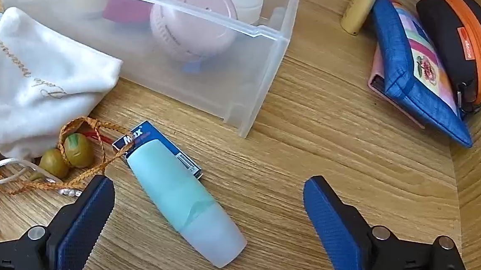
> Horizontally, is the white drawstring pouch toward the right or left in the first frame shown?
Left.
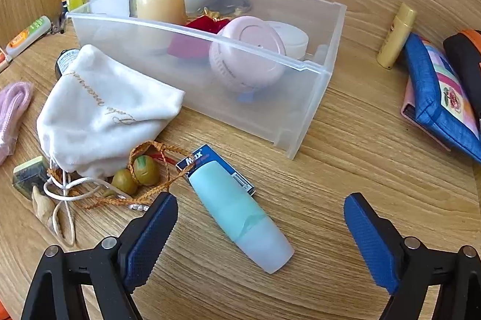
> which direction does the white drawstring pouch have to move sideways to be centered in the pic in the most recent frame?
Right.
